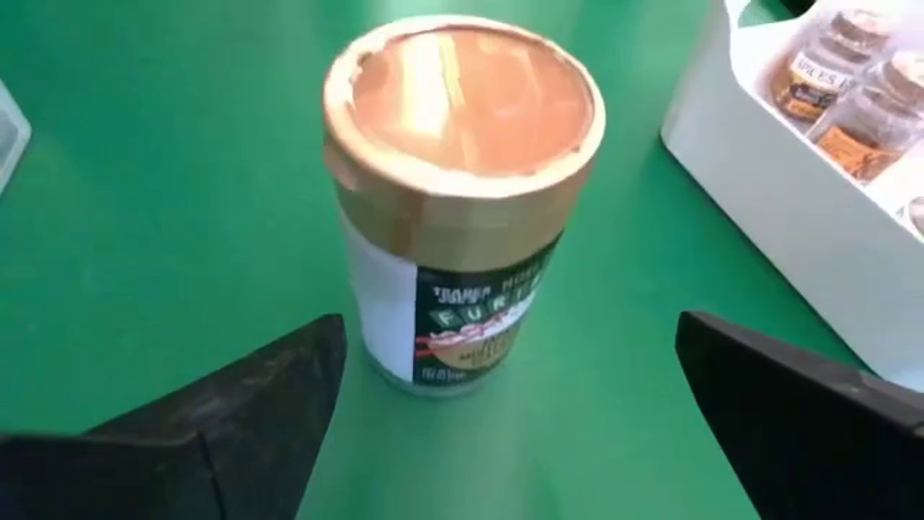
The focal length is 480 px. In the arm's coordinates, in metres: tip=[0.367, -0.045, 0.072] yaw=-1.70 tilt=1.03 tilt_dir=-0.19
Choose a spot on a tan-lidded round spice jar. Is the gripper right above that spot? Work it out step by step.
Tan-lidded round spice jar: pixel (461, 188)
Going straight down, the gripper lands at: (471, 439)
Gap right in the image: about -0.014 m
Gap up in the image: about 0.007 m
Image right, in the arm's axes = (cos(yaw), sin(yaw)) = (cos(-1.70), sin(-1.70)) = (-0.129, -0.992)
Image up, in the arm's axes = (-sin(yaw), cos(yaw)) = (0.992, -0.129)
Move = gap right * image right + gap up * image up = -0.014 * (-0.129, -0.992) + 0.007 * (0.992, -0.129) = (0.009, 0.013) m
New position = tip + move = (0.367, -0.045) + (0.009, 0.013) = (0.376, -0.032) m
Distance to move = sqrt(0.009^2 + 0.013^2) = 0.016 m
Lined up (within 0.02 m)? 0.016 < 0.02, so yes
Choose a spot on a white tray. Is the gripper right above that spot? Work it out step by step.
White tray: pixel (809, 202)
Going straight down, the gripper lands at: (471, 439)
Gap right in the image: about 0.136 m
Gap up in the image: about 0.086 m
Image right, in the arm's axes = (cos(yaw), sin(yaw)) = (cos(-1.70), sin(-1.70)) = (-0.129, -0.992)
Image up, in the arm's axes = (-sin(yaw), cos(yaw)) = (0.992, -0.129)
Move = gap right * image right + gap up * image up = 0.136 * (-0.129, -0.992) + 0.086 * (0.992, -0.129) = (0.068, -0.146) m
New position = tip + move = (0.367, -0.045) + (0.068, -0.146) = (0.435, -0.191) m
Distance to move = sqrt(0.068^2 + (-0.146)^2) = 0.161 m
Lined up (within 0.02 m)? 0.161 >= 0.02, so no
